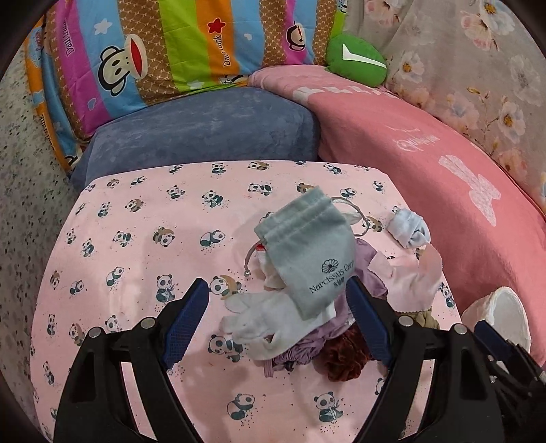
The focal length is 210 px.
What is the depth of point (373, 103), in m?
0.593
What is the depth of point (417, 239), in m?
0.245
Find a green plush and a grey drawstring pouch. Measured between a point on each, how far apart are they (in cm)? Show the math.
Green plush: pixel (351, 57), depth ≈ 77.7 cm
Grey drawstring pouch: pixel (307, 239), depth ≈ 17.8 cm
Difference across the image ≈ 93.1 cm
Depth difference = 77.7 - 17.8 = 59.9 cm
Straight-line distance = √(difference across the image² + depth difference²) = √(93.1² + 59.9²) = 110.7 cm
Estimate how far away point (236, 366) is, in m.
0.165
